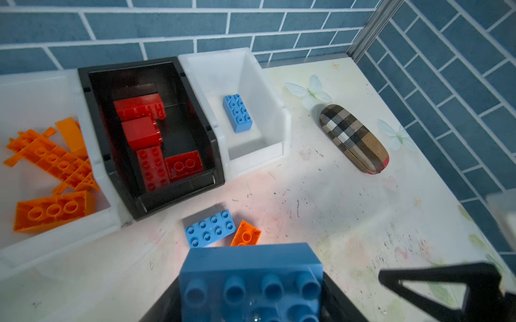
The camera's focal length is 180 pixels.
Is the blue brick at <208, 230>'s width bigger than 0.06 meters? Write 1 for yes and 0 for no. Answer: 0
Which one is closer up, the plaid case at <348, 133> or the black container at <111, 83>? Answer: the black container
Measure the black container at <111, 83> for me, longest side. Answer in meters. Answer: Estimated 0.184 meters.
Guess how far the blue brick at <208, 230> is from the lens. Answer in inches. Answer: It's about 9.4 inches away.
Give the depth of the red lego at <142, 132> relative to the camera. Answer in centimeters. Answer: 25.4 centimeters, roughly.
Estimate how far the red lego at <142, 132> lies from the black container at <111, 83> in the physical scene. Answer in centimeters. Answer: Somewhere around 6.9 centimeters.
